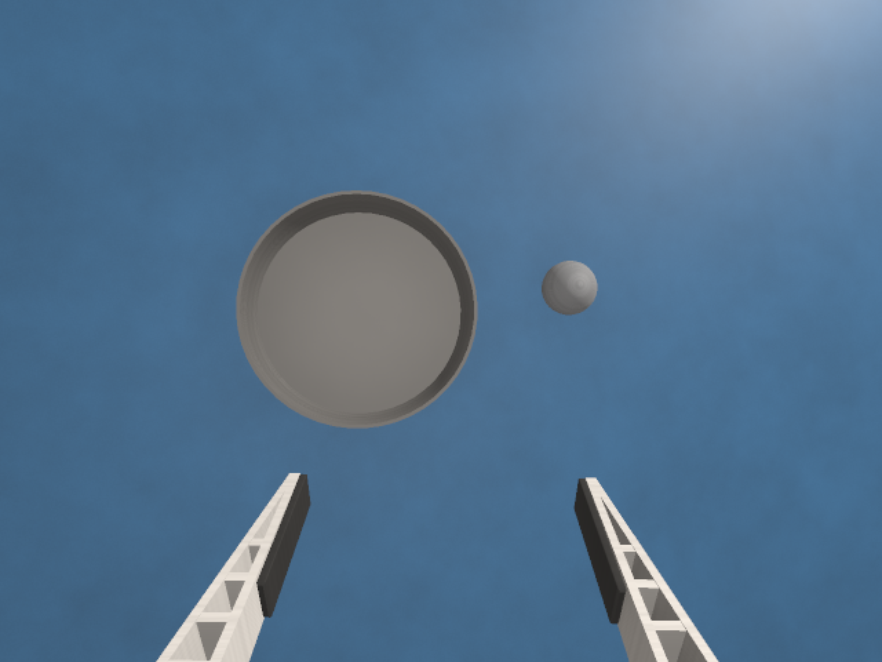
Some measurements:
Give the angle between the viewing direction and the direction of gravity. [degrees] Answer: 8
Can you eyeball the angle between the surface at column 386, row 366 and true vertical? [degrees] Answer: 90
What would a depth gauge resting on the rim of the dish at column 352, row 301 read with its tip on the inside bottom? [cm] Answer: 2.6
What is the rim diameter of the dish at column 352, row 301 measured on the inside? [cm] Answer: 11.9
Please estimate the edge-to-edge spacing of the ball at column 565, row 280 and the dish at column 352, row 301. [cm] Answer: 4.3
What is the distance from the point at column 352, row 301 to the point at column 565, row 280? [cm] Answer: 11.9
